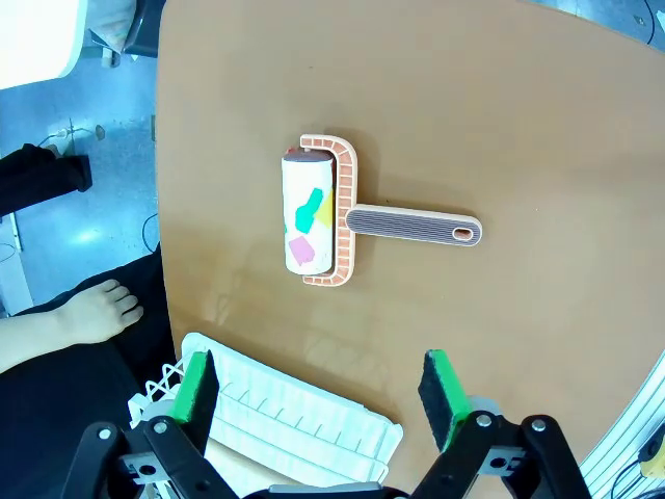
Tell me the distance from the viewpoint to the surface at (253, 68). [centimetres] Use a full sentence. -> Measured from the camera, the surface at (253, 68) is 32 centimetres away.
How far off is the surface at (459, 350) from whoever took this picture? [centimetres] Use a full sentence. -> In this image, the depth of the surface at (459, 350) is roughly 37 centimetres.
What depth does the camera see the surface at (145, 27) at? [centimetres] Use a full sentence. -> The camera sees the surface at (145, 27) at a depth of 77 centimetres.
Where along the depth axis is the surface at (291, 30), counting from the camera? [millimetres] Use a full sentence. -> Relative to the camera, the surface at (291, 30) sits at a depth of 296 millimetres.
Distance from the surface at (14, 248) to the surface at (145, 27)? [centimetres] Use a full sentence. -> Measured point to point, the surface at (145, 27) and the surface at (14, 248) are 270 centimetres apart.
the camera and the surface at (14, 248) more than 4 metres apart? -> no
